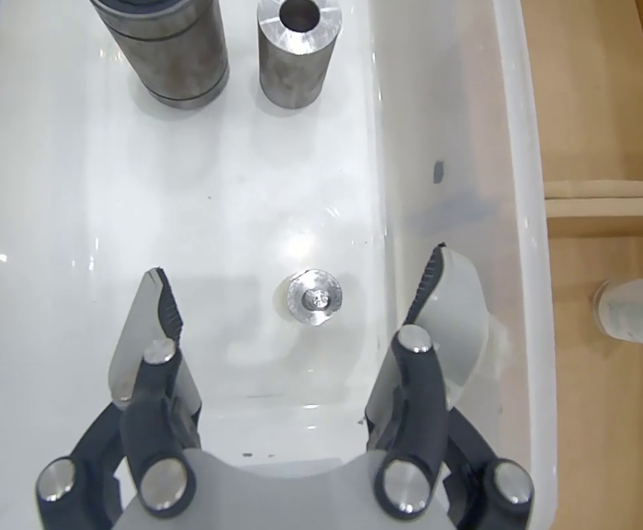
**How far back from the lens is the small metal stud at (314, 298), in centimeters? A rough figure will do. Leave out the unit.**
14

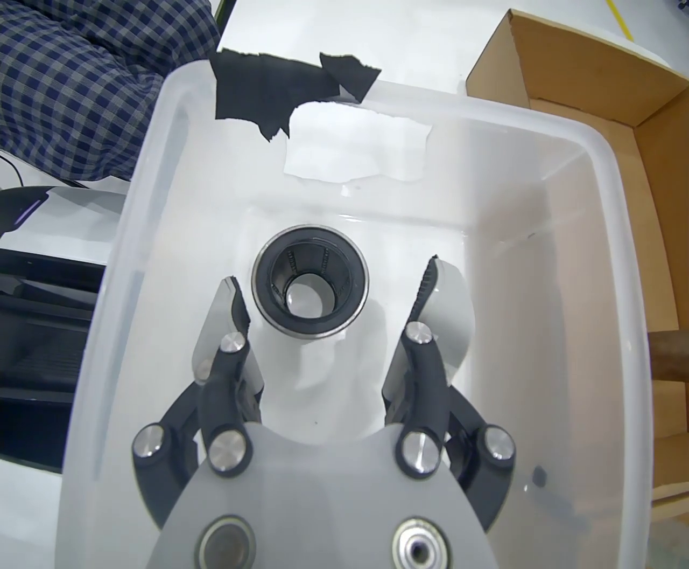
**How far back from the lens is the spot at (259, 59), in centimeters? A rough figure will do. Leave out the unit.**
10

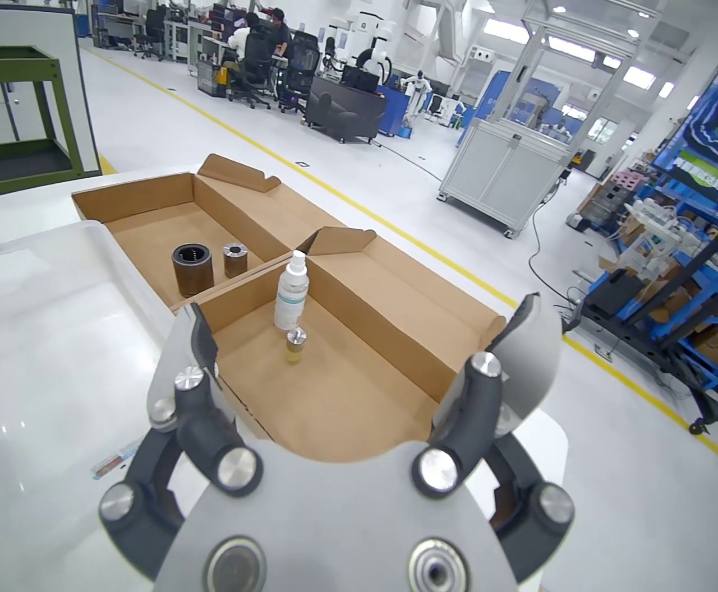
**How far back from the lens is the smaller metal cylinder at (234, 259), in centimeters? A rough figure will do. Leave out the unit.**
44

